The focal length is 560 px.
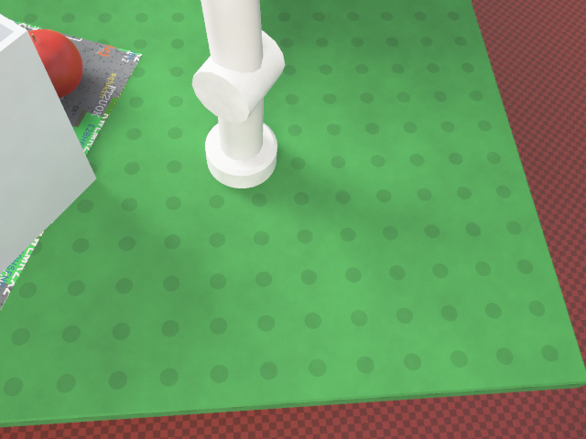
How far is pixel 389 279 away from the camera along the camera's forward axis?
601 millimetres

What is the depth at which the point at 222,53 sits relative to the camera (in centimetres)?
47.9

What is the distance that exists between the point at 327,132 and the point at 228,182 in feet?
0.469

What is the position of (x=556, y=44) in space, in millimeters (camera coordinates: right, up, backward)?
(843, 561, -1801)

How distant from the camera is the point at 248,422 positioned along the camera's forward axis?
3.978 ft

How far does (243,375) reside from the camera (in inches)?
21.45

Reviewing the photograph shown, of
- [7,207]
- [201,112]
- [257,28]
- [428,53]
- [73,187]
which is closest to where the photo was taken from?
[257,28]

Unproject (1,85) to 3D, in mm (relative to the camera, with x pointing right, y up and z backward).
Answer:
(-231, 106, -446)

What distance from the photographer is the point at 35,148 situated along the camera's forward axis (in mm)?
520

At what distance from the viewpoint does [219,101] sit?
52.1 cm

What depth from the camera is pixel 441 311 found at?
0.588 metres

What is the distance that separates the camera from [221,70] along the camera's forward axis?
49.2 cm

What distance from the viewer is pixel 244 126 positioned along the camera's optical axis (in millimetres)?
563

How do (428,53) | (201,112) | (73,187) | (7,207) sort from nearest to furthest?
(7,207)
(73,187)
(201,112)
(428,53)

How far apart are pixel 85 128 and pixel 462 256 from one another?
0.459 meters

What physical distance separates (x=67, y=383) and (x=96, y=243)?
14.6cm

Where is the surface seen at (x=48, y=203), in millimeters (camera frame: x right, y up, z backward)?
(-253, 17, -581)

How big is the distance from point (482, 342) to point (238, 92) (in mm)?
349

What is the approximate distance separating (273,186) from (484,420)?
2.922 ft

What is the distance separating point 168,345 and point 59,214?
0.191m

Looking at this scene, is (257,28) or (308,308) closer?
(257,28)

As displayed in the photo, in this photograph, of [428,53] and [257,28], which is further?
[428,53]

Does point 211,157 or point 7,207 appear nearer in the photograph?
point 7,207
